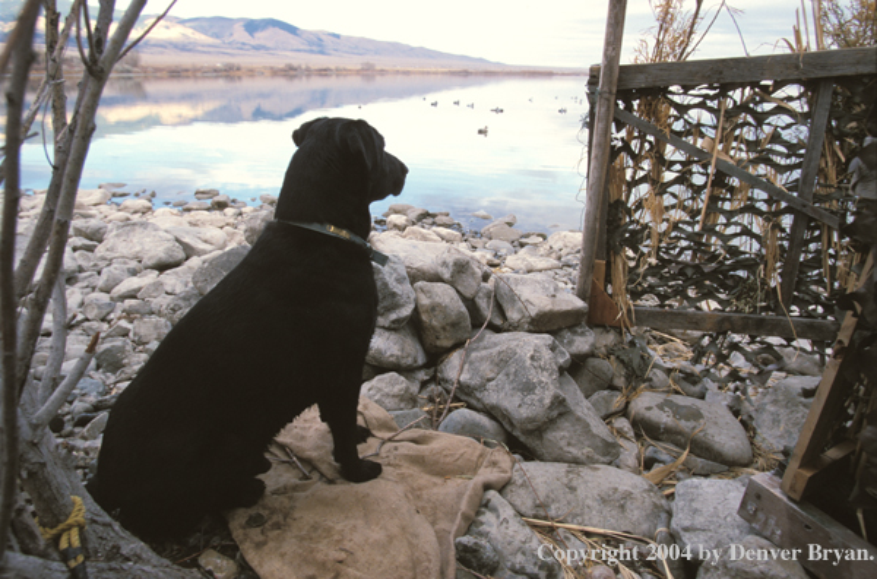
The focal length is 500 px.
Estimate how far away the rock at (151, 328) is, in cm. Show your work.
Edges: (132, 328), (171, 328)
Actual span ≈ 32.2 cm
Span in the image = 171 - 132 = 39 px
Distance from the camera = focal length * actual span / span in the image = 500 * 32.2 / 39 = 412.8 cm
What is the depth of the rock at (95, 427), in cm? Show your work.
Edges: (108, 412), (81, 438)
Actual span ≈ 21.7 cm
Span in the image = sqrt((108 - 81)^2 + (438 - 412)^2) = 37 px
Distance from the camera = focal length * actual span / span in the image = 500 * 21.7 / 37 = 293.2 cm
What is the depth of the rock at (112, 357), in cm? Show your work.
Edges: (95, 355), (128, 355)
Actual span ≈ 25.0 cm
Span in the image = 128 - 95 = 33 px
Distance from the camera = focal length * actual span / span in the image = 500 * 25.0 / 33 = 378.8 cm
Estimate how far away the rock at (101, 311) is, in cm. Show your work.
Edges: (82, 307), (115, 307)
Actual span ≈ 29.6 cm
Span in the image = 115 - 82 = 33 px
Distance from the camera = focal length * actual span / span in the image = 500 * 29.6 / 33 = 448.5 cm
